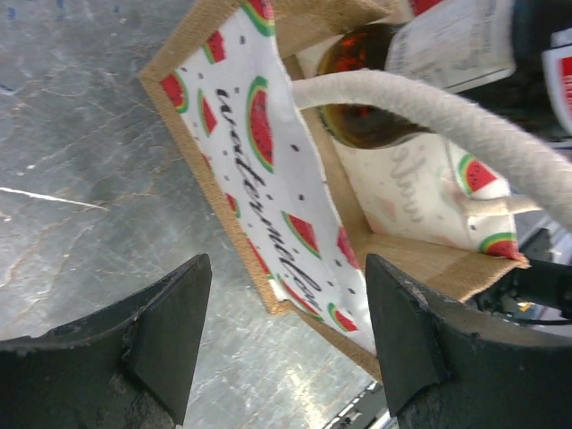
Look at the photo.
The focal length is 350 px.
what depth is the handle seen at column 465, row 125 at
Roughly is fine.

0.08 meters.

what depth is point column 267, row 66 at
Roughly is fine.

0.14 meters.

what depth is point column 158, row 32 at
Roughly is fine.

0.25 meters.

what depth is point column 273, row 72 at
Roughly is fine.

0.13 meters.

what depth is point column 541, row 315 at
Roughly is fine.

0.51 meters.

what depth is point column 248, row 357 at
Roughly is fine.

0.30 meters.

